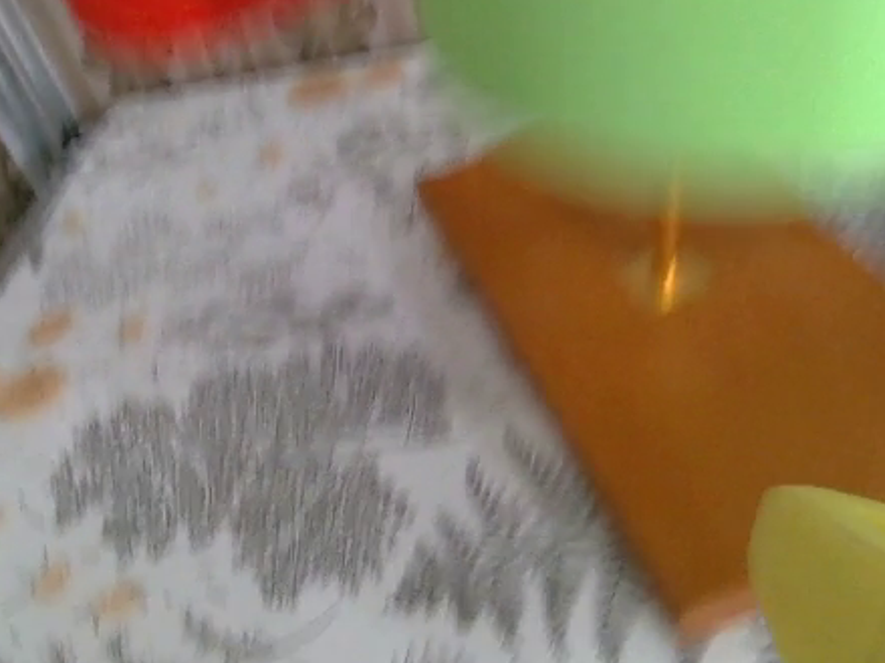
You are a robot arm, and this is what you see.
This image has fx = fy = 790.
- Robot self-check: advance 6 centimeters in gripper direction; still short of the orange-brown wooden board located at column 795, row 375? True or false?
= true
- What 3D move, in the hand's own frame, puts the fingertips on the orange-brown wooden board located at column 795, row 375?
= right: 13.2 centimeters, down: 6.3 centimeters, forward: 12.2 centimeters
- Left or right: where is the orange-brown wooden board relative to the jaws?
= right
